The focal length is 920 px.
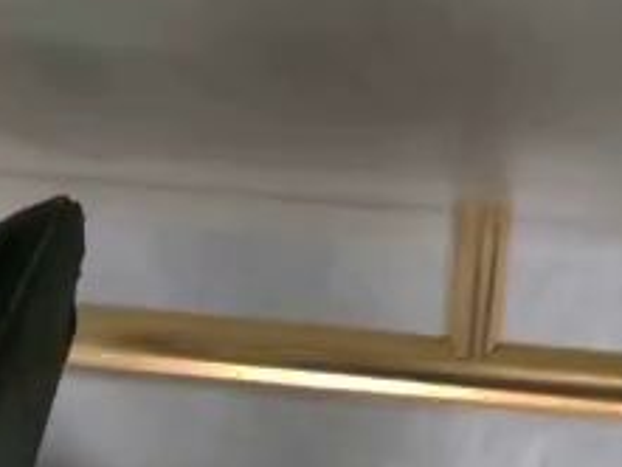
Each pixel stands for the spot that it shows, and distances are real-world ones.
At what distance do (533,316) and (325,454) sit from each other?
0.500 ft

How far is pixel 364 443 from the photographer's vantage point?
56.1 cm

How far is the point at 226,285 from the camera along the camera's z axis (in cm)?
57.0

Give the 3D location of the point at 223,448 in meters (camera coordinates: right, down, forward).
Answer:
(-0.052, 0.131, 0.567)

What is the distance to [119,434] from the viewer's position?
570mm

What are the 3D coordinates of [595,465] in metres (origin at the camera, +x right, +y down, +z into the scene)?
(0.174, 0.141, 0.551)

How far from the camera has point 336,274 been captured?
0.565 m

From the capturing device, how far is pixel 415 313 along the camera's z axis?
0.558m

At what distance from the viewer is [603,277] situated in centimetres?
55.1

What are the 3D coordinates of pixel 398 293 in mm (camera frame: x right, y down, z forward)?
(54, 37, 561)

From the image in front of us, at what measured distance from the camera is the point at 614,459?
1.805ft

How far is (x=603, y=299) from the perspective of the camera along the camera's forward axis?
1.817 feet

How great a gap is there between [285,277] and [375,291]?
56mm

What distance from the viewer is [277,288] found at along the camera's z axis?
568 millimetres
